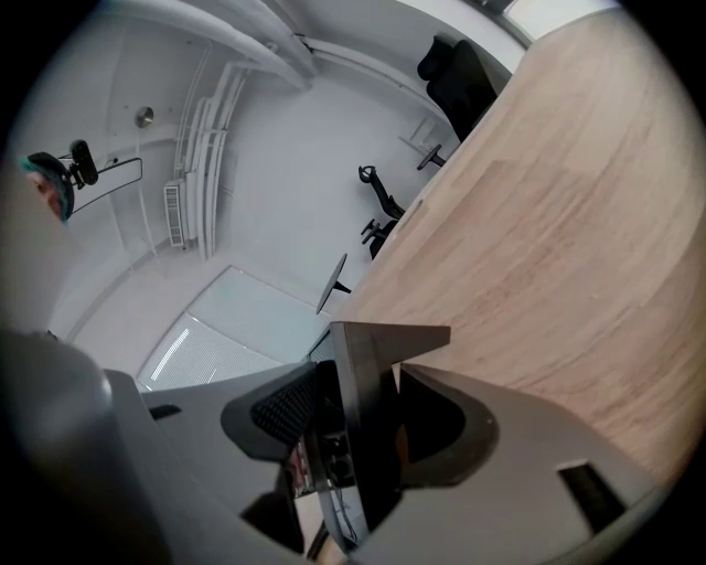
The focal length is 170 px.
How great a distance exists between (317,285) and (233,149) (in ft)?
7.892

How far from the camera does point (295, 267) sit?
2.601m

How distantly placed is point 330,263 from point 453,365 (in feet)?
7.939

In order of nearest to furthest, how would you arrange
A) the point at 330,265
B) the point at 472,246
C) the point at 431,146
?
the point at 472,246, the point at 431,146, the point at 330,265

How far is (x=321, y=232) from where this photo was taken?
7.229 ft

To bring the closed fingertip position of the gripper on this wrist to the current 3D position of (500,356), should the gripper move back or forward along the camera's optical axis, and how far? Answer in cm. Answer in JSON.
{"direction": "back", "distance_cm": 1.8}

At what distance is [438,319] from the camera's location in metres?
0.165

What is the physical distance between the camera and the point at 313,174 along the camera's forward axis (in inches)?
69.74

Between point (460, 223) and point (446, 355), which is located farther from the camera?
point (460, 223)

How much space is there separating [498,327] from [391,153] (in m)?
2.053

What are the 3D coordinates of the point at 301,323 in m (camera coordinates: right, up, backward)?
(-0.850, -0.647, -2.529)

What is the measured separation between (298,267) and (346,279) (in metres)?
0.805

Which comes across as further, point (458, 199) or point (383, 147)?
point (383, 147)

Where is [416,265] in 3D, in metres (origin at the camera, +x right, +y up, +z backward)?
(0.100, 0.029, -0.264)

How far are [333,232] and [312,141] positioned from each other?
114.5 centimetres

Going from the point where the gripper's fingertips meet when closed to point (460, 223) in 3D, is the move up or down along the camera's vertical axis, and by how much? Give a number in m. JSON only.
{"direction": "up", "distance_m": 0.133}

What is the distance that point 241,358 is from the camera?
1757 millimetres

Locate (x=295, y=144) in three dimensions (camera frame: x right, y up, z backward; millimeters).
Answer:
(-710, 1632, -1566)

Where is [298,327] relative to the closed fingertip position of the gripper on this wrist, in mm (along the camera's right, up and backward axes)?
(-876, -632, -2356)

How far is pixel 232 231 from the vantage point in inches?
92.24

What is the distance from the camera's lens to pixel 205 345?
1.598 m

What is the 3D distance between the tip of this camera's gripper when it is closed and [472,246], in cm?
17.3

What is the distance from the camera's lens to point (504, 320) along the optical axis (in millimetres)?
97

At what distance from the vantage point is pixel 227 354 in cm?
169.1

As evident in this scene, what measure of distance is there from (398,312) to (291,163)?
225.1 centimetres

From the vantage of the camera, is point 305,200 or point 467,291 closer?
point 467,291

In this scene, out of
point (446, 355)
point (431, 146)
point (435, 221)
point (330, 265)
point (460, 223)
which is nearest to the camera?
point (446, 355)
